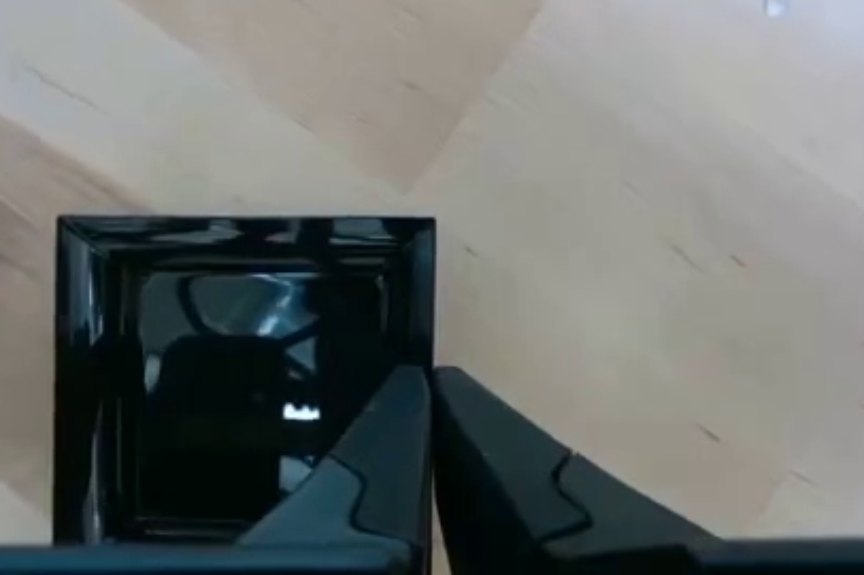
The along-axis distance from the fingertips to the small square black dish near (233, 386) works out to 1.1 cm.
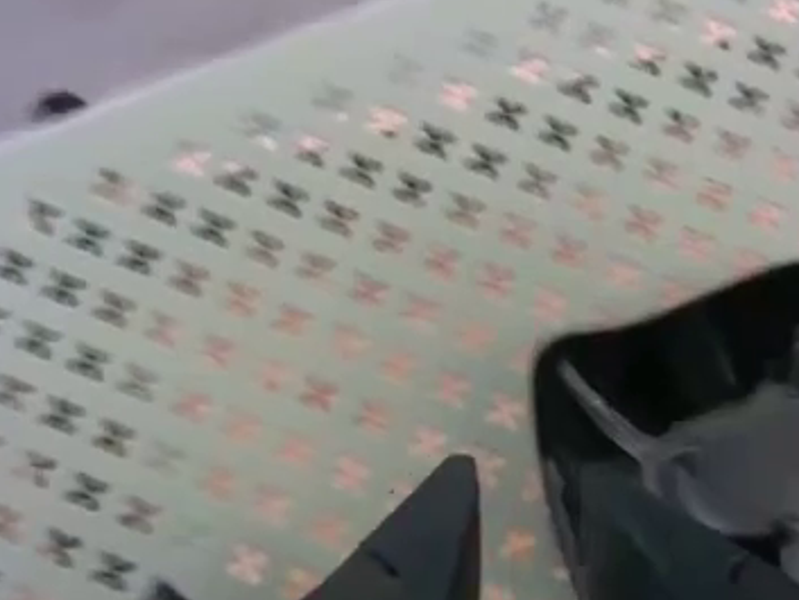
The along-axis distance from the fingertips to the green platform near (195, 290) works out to 4.5 cm.
